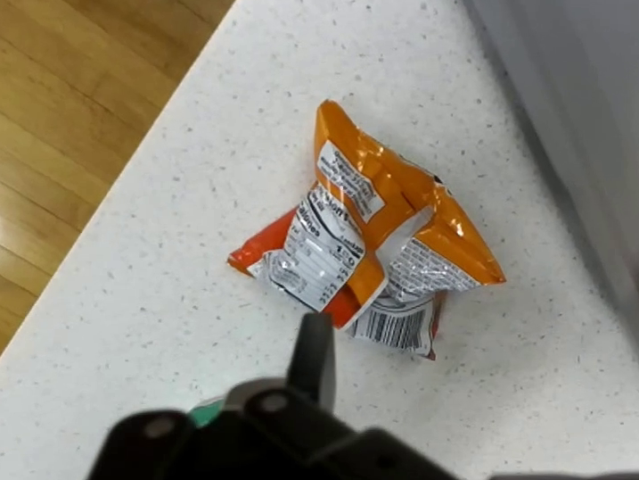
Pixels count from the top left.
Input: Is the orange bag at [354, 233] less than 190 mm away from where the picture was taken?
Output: No.
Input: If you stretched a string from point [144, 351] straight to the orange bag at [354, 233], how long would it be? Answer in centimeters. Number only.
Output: 15.9
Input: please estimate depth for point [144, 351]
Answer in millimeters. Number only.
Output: 373
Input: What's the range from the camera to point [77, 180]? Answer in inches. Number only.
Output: 50.7
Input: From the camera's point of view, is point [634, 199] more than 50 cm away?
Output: No.
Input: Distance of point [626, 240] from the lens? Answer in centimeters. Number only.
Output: 33.5
